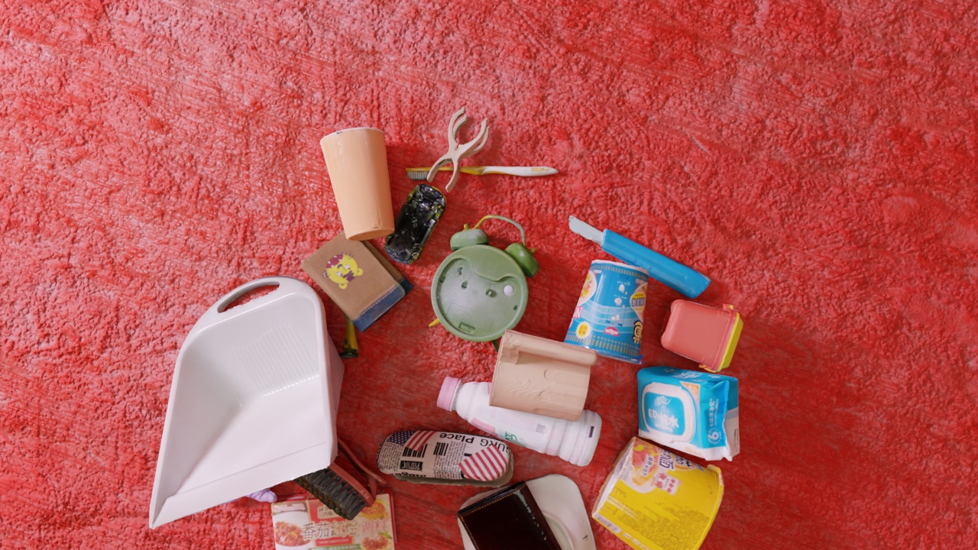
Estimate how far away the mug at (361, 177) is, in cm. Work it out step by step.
Edge pixels: (351, 128), (371, 239)
Physical span ≈ 13.6 cm
Span in pixels = √((371 - 351)² + (239 - 128)²) = 113 px
Focal length ≈ 700 px
Depth = focal length × physical span / span in pixels = 700 × 13.6 / 113 = 84.2 cm
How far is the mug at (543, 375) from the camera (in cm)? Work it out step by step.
Edge pixels: (494, 366), (588, 388)
Physical span ≈ 10.9 cm
Span in pixels = √((588 - 494)² + (388 - 366)²) = 97 px
Depth = focal length × physical span / span in pixels = 700 × 10.9 / 97 = 78.7 cm
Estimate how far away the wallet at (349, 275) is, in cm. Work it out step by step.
Edge pixels: (324, 243), (386, 311)
Physical span ≈ 11.3 cm
Span in pixels = √((386 - 324)² + (311 - 243)²) = 92 px
Depth = focal length × physical span / span in pixels = 700 × 11.3 / 92 = 86.0 cm
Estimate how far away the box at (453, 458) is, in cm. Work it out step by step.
Edge pixels: (377, 453), (514, 462)
Physical span ≈ 16.5 cm
Span in pixels = √((514 - 377)² + (462 - 453)²) = 137 px
Depth = focal length × physical span / span in pixels = 700 × 16.5 / 137 = 84.3 cm
